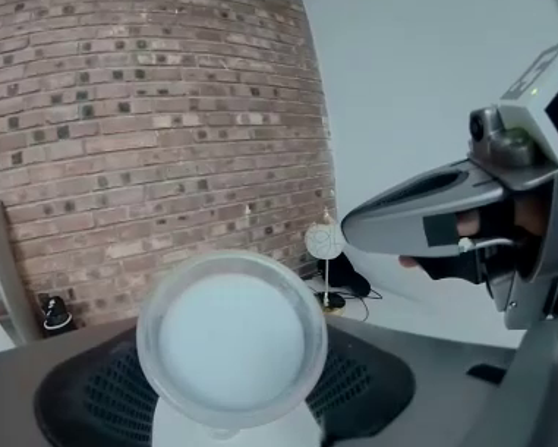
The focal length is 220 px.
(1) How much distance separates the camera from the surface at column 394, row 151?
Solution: Approx. 90.6 cm.
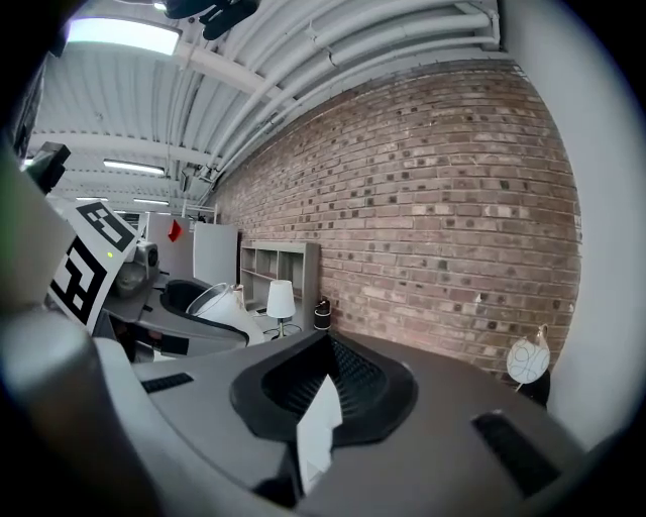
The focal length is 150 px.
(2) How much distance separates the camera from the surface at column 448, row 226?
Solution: Approx. 53.6 cm.
